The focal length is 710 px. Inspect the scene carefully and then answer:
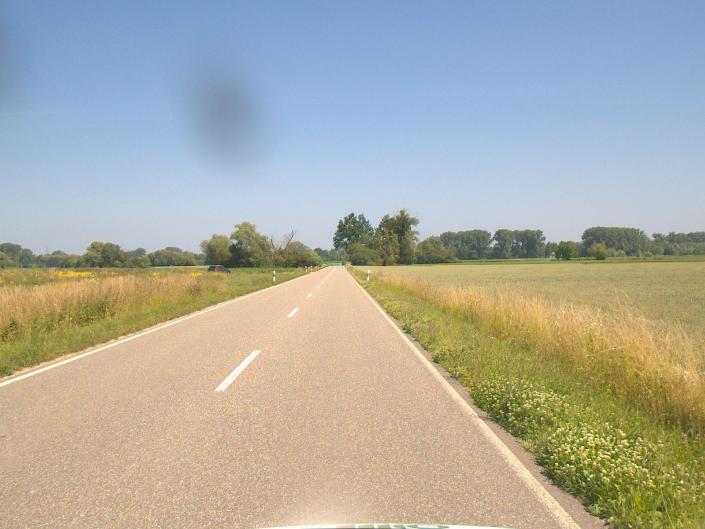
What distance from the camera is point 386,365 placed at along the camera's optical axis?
10.8m

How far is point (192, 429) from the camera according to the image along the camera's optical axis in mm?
6584

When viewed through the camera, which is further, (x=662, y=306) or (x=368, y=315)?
(x=662, y=306)

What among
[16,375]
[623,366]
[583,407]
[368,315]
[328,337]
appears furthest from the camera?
[368,315]

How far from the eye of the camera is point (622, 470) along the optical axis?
479 centimetres

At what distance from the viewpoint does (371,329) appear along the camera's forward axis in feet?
54.2

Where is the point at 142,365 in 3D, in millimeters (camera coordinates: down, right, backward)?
(1453, -3169, -10741)

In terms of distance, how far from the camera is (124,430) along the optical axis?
6.61 metres

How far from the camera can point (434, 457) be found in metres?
5.65

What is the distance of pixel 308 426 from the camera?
6.78 m

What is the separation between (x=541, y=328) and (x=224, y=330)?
7.28 m

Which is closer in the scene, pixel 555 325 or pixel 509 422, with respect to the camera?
pixel 509 422

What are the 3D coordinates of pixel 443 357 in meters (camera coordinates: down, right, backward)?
(1.38, 1.41, -11.10)

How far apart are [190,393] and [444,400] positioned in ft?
9.82

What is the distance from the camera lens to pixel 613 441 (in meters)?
5.49

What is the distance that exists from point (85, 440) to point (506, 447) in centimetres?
362

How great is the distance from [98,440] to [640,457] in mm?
4440

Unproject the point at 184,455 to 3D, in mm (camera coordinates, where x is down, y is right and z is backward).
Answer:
(1468, -1357, -5756)

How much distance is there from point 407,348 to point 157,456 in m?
7.79

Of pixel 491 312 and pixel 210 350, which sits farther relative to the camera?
pixel 491 312

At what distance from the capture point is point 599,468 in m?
4.93

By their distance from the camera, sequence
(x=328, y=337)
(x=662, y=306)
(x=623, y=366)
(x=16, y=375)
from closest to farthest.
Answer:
(x=623, y=366) < (x=16, y=375) < (x=328, y=337) < (x=662, y=306)

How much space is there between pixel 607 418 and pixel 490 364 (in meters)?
3.36
